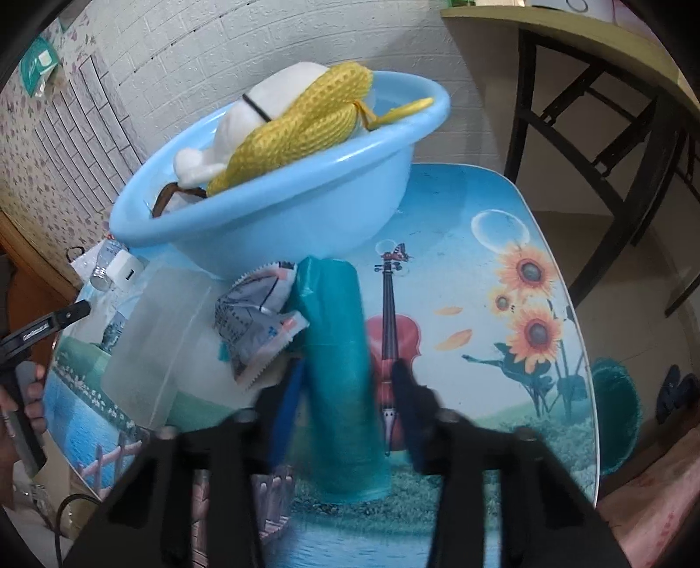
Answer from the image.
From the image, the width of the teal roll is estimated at 0.03 metres.
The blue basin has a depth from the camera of 0.08 metres.
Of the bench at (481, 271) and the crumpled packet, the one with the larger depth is the bench.
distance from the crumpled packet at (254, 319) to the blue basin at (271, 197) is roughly 0.07 metres
